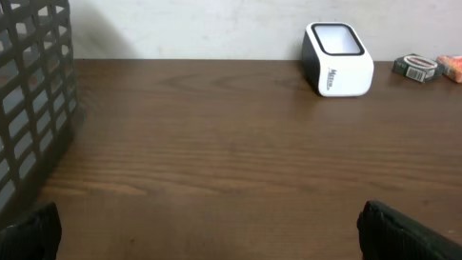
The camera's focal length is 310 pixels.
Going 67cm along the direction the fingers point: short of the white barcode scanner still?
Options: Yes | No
No
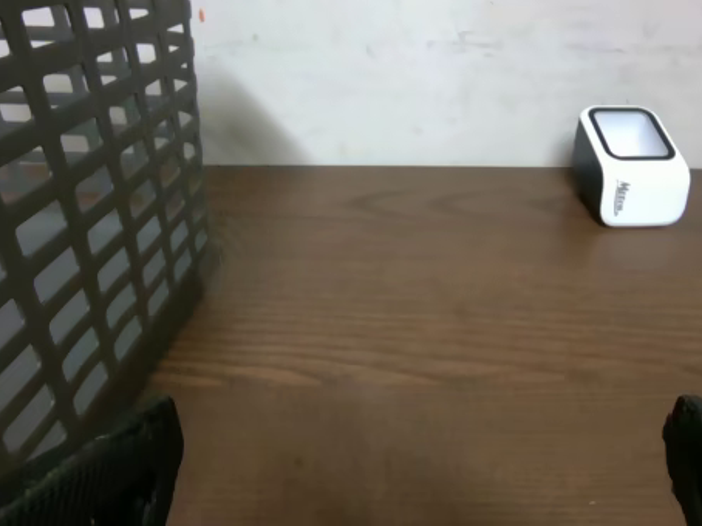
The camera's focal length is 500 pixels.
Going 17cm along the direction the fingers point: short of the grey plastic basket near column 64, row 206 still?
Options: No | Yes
No
